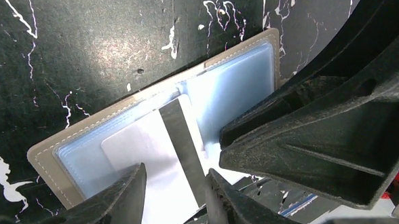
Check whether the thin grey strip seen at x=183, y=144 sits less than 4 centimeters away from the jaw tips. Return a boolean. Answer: True
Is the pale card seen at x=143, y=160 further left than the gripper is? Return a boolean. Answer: True
